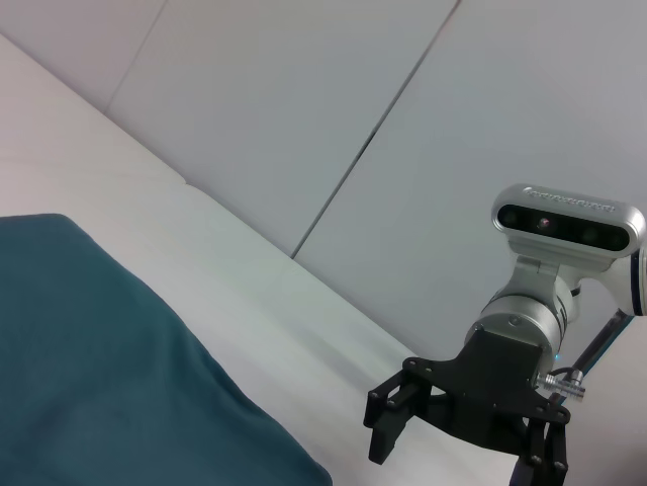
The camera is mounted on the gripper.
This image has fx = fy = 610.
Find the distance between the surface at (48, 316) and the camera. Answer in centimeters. about 39.1 cm
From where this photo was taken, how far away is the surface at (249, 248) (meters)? about 0.800 m
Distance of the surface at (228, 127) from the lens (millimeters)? about 911 mm
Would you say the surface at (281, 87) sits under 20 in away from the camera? no
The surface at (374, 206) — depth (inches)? about 33.9 in
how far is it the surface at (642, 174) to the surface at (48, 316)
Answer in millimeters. about 690 mm
